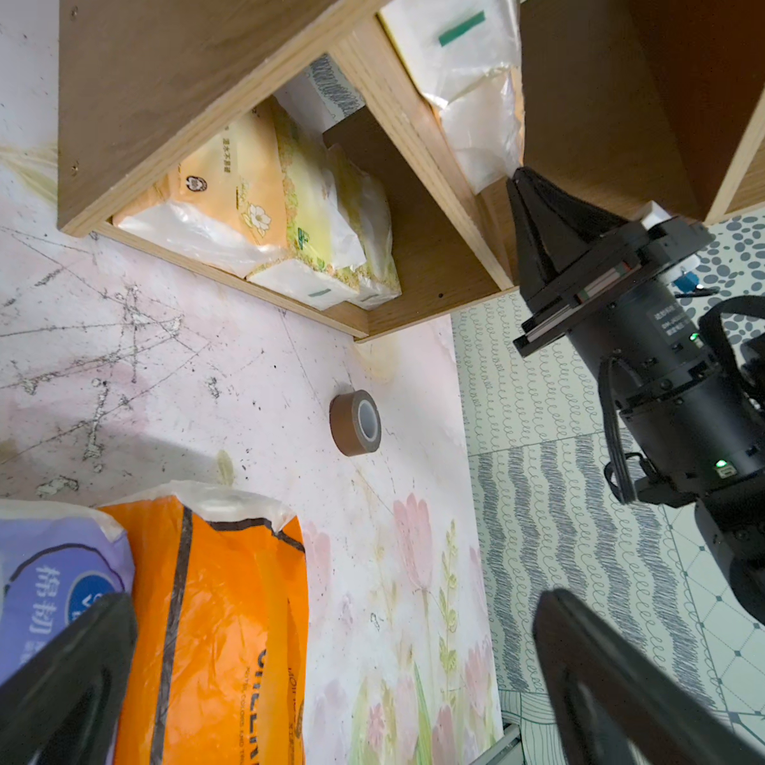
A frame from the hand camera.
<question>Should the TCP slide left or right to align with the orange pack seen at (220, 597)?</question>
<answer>Left</answer>
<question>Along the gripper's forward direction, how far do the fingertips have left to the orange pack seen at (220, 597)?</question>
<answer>About 4.9 cm</answer>
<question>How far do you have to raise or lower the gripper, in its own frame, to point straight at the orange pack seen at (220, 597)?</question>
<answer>Down 6.0 cm</answer>
